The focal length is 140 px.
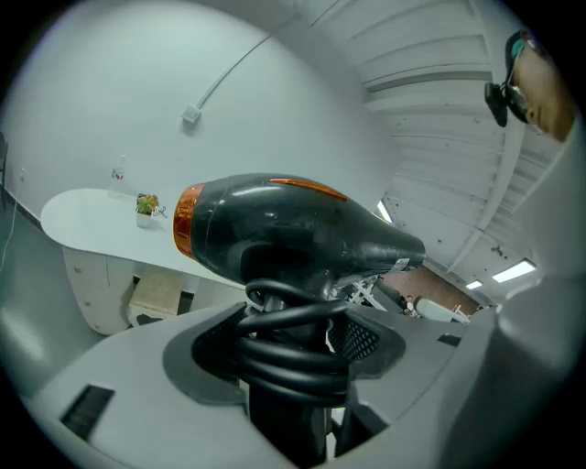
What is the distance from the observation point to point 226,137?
695 millimetres

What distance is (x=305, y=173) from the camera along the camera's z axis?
40.17 inches

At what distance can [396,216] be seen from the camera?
249.8 cm

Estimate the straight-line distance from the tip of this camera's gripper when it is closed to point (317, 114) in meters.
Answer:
1.187

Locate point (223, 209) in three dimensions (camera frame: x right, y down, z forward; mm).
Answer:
(-48, -19, 92)

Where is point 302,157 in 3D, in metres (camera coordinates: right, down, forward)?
(0.079, -0.584, 0.945)

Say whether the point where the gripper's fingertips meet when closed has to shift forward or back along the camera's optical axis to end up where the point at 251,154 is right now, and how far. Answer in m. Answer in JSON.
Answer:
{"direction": "forward", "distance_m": 0.695}

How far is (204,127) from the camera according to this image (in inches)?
24.09

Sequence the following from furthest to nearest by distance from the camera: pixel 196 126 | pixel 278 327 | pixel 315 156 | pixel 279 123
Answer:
1. pixel 315 156
2. pixel 279 123
3. pixel 196 126
4. pixel 278 327

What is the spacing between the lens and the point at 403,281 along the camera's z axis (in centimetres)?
430.3

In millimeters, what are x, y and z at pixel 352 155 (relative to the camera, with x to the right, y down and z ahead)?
(545, -729, 1093)

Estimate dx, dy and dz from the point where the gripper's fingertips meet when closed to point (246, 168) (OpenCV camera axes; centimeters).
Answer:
(-30.7, -50.1, 72.9)

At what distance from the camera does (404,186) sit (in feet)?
5.581

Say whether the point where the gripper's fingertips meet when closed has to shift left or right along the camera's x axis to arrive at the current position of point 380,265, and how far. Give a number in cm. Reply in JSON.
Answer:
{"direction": "right", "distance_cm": 7.6}

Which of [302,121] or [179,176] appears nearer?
[179,176]

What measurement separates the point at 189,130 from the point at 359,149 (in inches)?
52.65

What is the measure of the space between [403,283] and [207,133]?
21.161ft

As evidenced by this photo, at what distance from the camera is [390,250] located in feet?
0.386

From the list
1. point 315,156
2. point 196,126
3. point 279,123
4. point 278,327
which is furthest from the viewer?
point 315,156

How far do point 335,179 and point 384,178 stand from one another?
76.9 cm

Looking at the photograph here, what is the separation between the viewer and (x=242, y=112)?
0.650 m

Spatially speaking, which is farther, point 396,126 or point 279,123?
point 396,126

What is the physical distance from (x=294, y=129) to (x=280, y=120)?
114mm

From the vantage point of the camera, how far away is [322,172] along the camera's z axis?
107.1 centimetres

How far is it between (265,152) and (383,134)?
126.5cm

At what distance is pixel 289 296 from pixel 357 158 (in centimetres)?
142.9

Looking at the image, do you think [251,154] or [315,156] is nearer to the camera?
[251,154]
